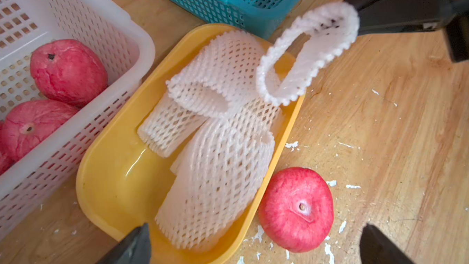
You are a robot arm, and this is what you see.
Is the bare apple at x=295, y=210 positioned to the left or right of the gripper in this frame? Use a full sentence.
Measured against the claw, the bare apple at x=295, y=210 lies right.
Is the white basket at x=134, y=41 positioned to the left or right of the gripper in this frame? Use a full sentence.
Measured against the claw, the white basket at x=134, y=41 lies left.
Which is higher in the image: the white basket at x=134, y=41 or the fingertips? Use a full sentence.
In the image, the white basket at x=134, y=41 appears higher than the fingertips.
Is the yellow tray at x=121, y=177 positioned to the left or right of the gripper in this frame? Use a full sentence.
Measured against the claw, the yellow tray at x=121, y=177 lies left.
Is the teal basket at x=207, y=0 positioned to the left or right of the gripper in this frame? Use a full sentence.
Measured against the claw, the teal basket at x=207, y=0 lies left.
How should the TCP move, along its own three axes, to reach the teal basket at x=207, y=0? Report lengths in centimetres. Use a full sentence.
Using the gripper's own axes, the move from the fingertips to the teal basket at x=207, y=0 is 6.9 cm to the left, 6.2 cm up and 30.0 cm forward.
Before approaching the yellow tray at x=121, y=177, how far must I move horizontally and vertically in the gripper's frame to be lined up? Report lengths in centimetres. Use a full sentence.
The sideways and vertical offset from the gripper's axis to the yellow tray at x=121, y=177 is 16.0 cm to the left and 10.9 cm down.
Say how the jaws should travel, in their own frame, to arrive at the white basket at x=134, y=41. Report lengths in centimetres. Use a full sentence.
The fingertips will meet the white basket at x=134, y=41 after a gripper-frame move of 13.2 cm to the left, 3.1 cm up and 19.4 cm forward.
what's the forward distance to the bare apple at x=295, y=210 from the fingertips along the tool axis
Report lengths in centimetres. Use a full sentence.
Moving straight along its axis, the tool tip reaches the level of the bare apple at x=295, y=210 after 10.8 cm.
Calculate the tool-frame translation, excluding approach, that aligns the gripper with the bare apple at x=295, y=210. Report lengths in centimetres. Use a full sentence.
In the end effector's frame, pointing the fingers straight at the bare apple at x=295, y=210 calls for a shift of 4.2 cm to the right and 11.2 cm down.
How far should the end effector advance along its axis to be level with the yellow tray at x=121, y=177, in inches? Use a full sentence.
To be level with the yellow tray at x=121, y=177, the gripper must still advance 5.8 in.
